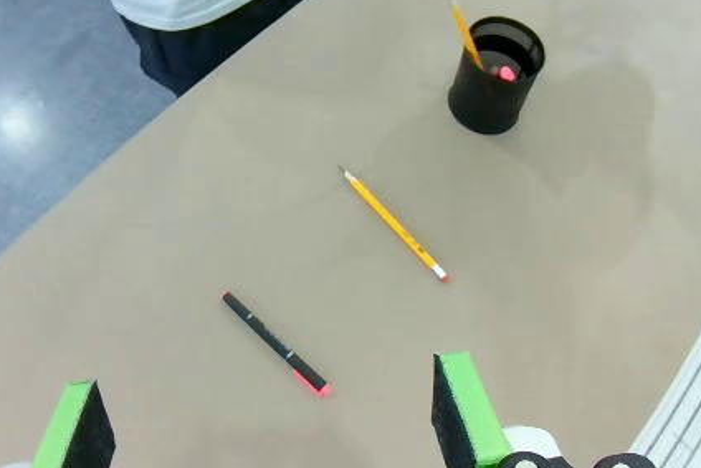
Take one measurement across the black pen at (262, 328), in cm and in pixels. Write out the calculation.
True size ≈ 13.2 cm
Edge pixels: (226, 293), (326, 392)
Apparent size = √((326 - 226)² + (392 - 293)²) = 141 px
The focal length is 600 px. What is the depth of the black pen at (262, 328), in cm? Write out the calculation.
Depth = focal length × true size / apparent size = 600 × 13.2 / 141 = 56.2 cm
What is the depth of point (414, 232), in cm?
58.2
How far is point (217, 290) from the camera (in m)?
0.578
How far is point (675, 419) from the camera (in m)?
0.588
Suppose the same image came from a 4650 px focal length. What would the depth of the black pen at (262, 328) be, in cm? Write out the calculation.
Depth = focal length × true size / apparent size = 4650 × 13.2 / 141 = 435.3 cm
